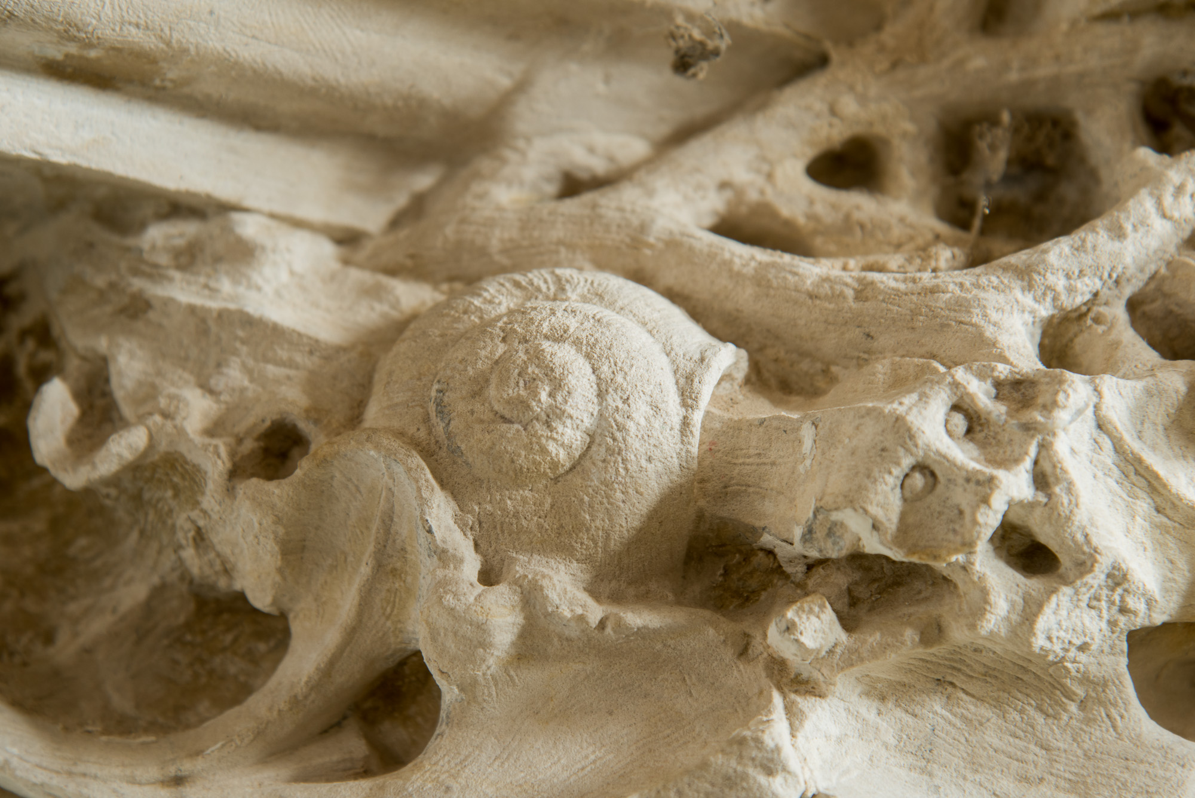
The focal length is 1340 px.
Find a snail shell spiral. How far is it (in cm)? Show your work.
Pixel: (558, 416)
Opposite edges: (400, 337), (691, 480)
Apparent size = sqrt((691 - 400)^2 + (480 - 337)^2) = 324 px
Physical size ≈ 3.2 cm
Depth = focal length * physical size / apparent size = 1340 * 3.2 / 324 = 13.2 cm
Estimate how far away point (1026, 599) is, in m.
0.12
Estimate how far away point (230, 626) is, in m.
0.16
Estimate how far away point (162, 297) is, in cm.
15.4
